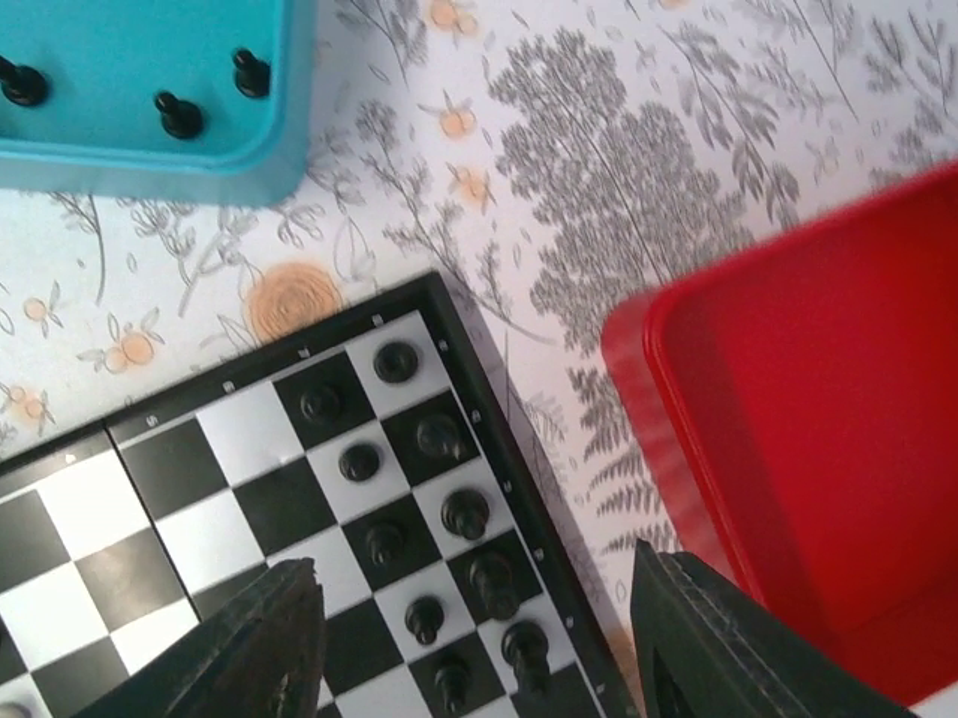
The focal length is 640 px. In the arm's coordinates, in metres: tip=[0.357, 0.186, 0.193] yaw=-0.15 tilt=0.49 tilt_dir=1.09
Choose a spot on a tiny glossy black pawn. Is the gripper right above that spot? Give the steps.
Tiny glossy black pawn: at (253, 74)
Spot straight below the gripper: (426, 458)
Error right in the image ~ -0.068 m
Error up in the image ~ 0.153 m
Image right, in the arm's axes = (cos(yaw), sin(yaw)) = (cos(-0.15), sin(-0.15)) = (0.989, -0.149)
Image up, in the arm's axes = (-sin(yaw), cos(yaw)) = (0.149, 0.989)
Move = error right * image right + error up * image up = -0.068 * (0.989, -0.149) + 0.153 * (0.149, 0.989) = (-0.044, 0.161) m
Target = tip + move = (0.357, 0.186) + (-0.044, 0.161) = (0.313, 0.347) m
Length of the move = sqrt((-0.044)**2 + 0.161**2) = 0.167 m
Lined up (within 0.02 m)? 0.167 >= 0.02, so no
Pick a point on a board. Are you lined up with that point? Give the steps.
Board: at (104, 537)
Spot straight below the gripper: (426, 458)
Error right in the image ~ -0.124 m
Error up in the image ~ -0.029 m
Image right, in the arm's axes = (cos(yaw), sin(yaw)) = (cos(-0.15), sin(-0.15)) = (0.989, -0.149)
Image up, in the arm's axes = (-sin(yaw), cos(yaw)) = (0.149, 0.989)
Move = error right * image right + error up * image up = -0.124 * (0.989, -0.149) + (-0.029) * (0.149, 0.989) = (-0.127, -0.010) m
Target = tip + move = (0.357, 0.186) + (-0.127, -0.010) = (0.230, 0.176) m
Length of the move = sqrt((-0.127)**2 + (-0.010)**2) = 0.127 m
Lined up (within 0.02 m)? 0.127 >= 0.02, so no
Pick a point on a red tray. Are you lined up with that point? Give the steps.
Red tray: at (861, 374)
Spot straight below the gripper: (426, 458)
Error right in the image ~ 0.203 m
Error up in the image ~ 0.032 m
Image right, in the arm's axes = (cos(yaw), sin(yaw)) = (cos(-0.15), sin(-0.15)) = (0.989, -0.149)
Image up, in the arm's axes = (-sin(yaw), cos(yaw)) = (0.149, 0.989)
Move = error right * image right + error up * image up = 0.203 * (0.989, -0.149) + 0.032 * (0.149, 0.989) = (0.206, 0.001) m
Target = tip + move = (0.357, 0.186) + (0.206, 0.001) = (0.563, 0.187) m
Length of the move = sqrt(0.206**2 + 0.001**2) = 0.206 m
Lined up (within 0.02 m)? 0.206 >= 0.02, so no
